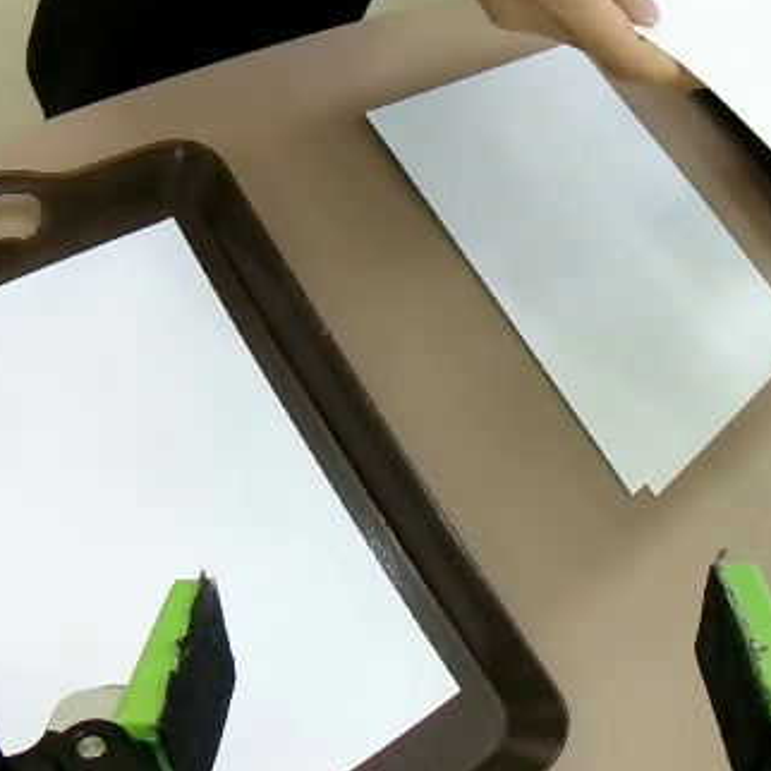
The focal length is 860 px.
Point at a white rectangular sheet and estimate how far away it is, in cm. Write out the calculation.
Location: (611, 266)
Endpoints: (480, 75), (724, 424)
Apparent span = sqrt((724 - 480)^2 + (424 - 75)^2) = 426 px
True span ≈ 30.0 cm
Depth = focal length * true span / apparent span = 860 * 30.0 / 426 = 60.6 cm
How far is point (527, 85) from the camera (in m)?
0.622
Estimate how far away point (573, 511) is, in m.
0.489
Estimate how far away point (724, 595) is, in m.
0.125
